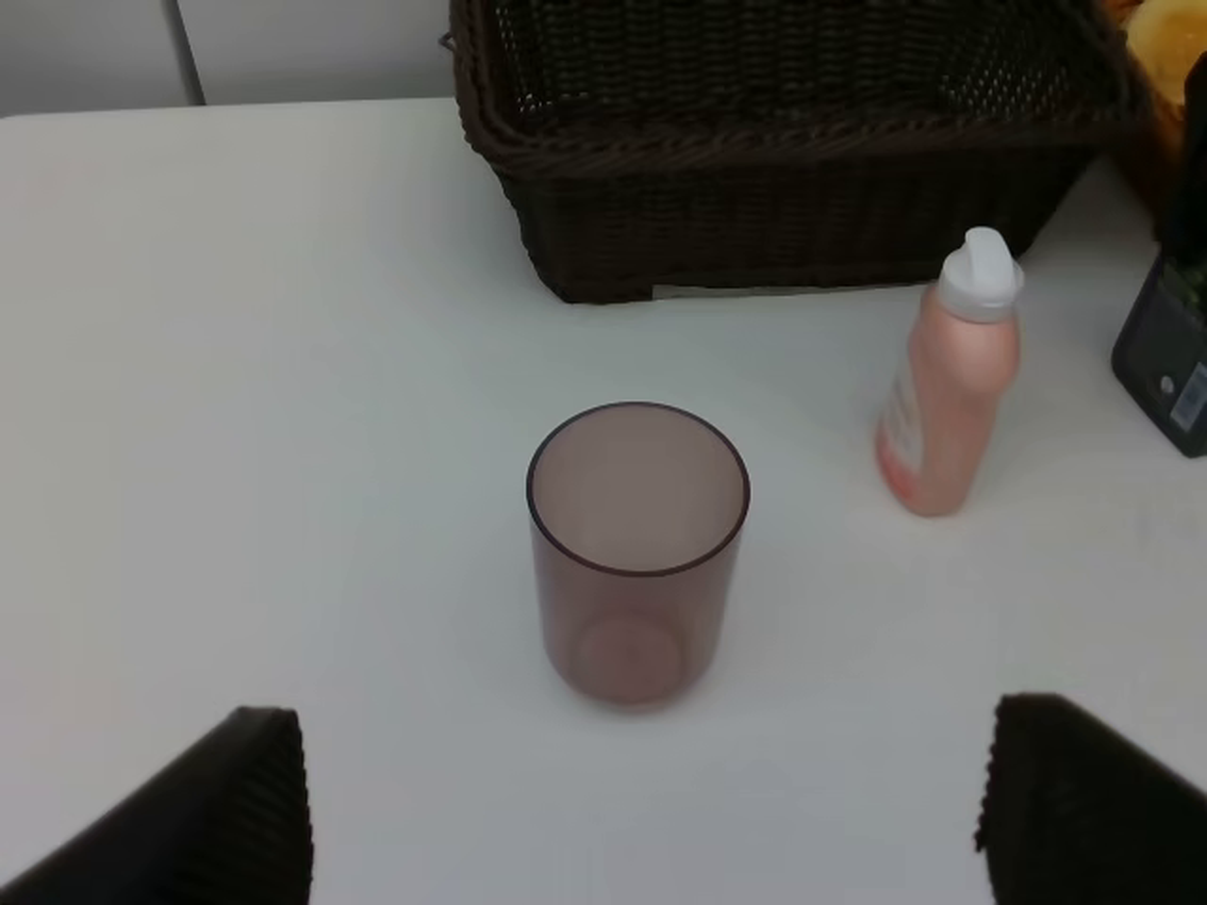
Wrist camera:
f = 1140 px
Could you check which is nearer to the camera, the dark basket or the cup? Reply in plain English.
The dark basket and the cup differ in depth, and the closer of them is the cup.
What's the end-to-end length of the cup? (in millimetres) Reply in plain English.
In the real world, the longest dimension of the cup is about 109 millimeters.
What's the grasp width for the pink bottle? (in millimetres) Reply in plain English.
The pink bottle has a width of 40 millimeters.
Can you estimate how wide the cup actually is? (in millimetres) Reply in plain English.
The real width of the cup is roughly 62 millimeters.
